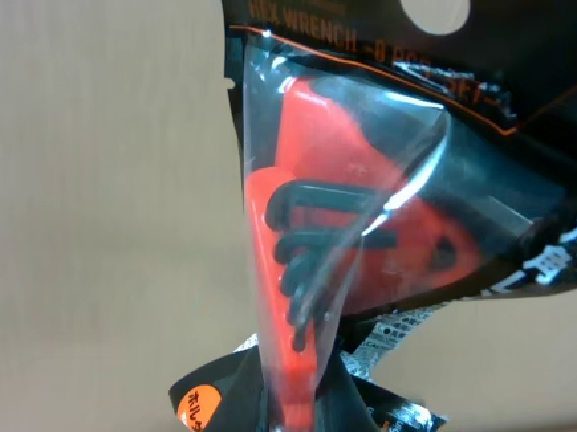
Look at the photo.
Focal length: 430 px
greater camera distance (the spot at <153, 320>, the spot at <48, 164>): The spot at <153, 320>
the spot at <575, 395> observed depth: 0.39 meters
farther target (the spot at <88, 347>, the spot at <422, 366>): The spot at <422, 366>
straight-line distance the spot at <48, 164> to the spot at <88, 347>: 0.11 meters
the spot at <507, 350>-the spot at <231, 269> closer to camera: The spot at <231, 269>
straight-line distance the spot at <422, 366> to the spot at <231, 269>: 0.18 meters
